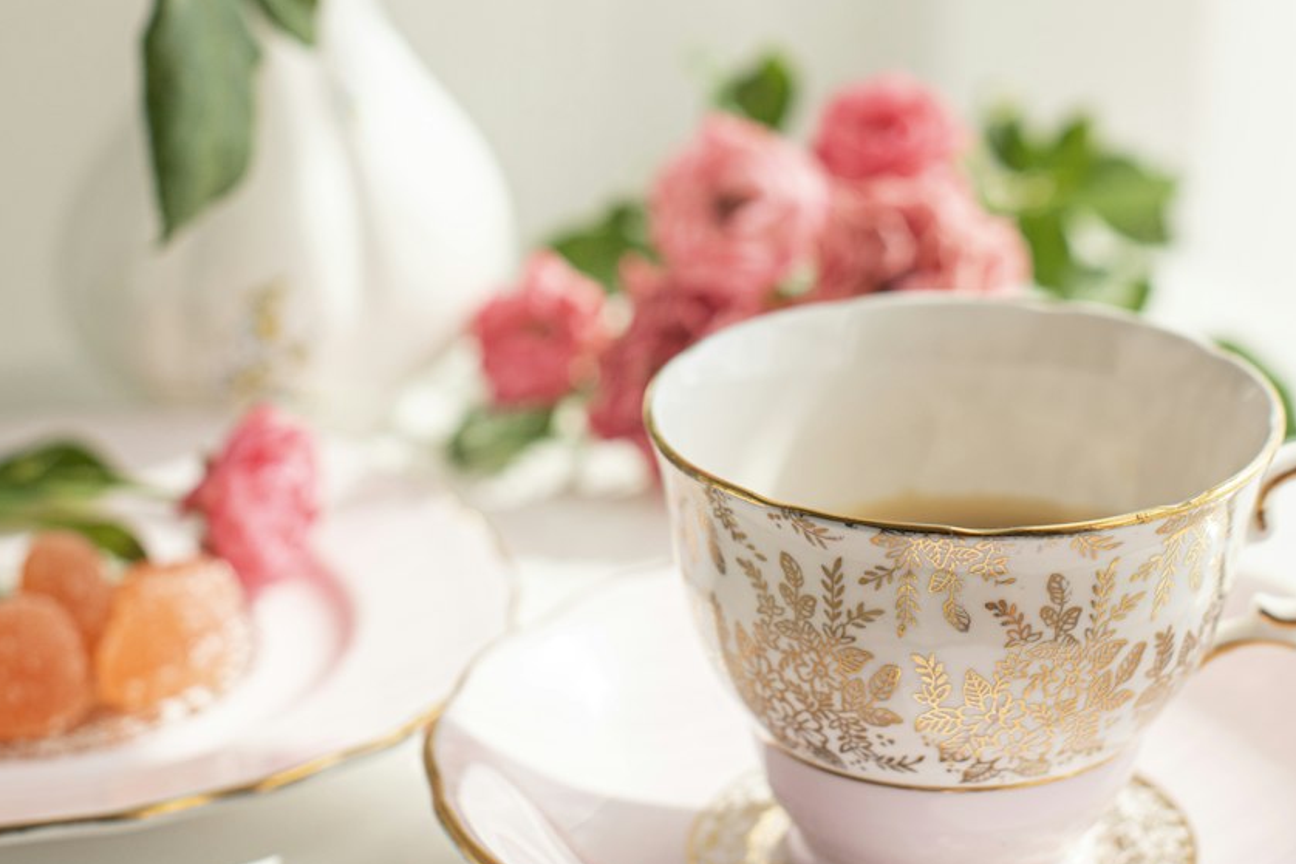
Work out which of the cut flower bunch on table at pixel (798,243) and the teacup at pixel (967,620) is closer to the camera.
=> the teacup
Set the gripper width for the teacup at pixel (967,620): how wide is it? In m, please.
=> 0.086 metres
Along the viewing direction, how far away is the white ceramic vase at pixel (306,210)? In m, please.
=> 0.631 metres
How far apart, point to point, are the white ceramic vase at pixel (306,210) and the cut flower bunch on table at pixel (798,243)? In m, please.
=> 0.096 metres
